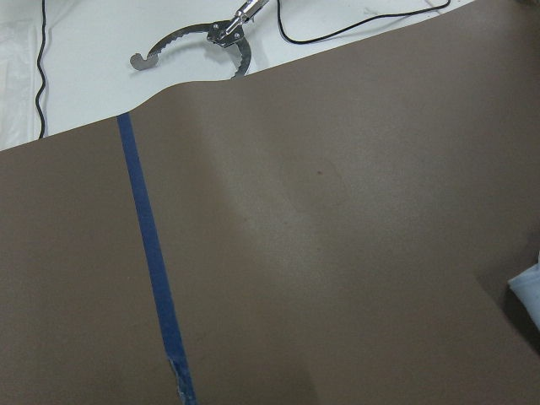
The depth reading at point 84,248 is 253 millimeters.
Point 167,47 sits 523 millimeters from the camera.
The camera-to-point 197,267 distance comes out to 239 millimeters.
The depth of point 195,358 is 212 millimeters.
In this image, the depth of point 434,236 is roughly 238 millimeters.
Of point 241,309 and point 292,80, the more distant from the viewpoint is point 292,80.
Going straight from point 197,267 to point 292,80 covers 173 millimeters.
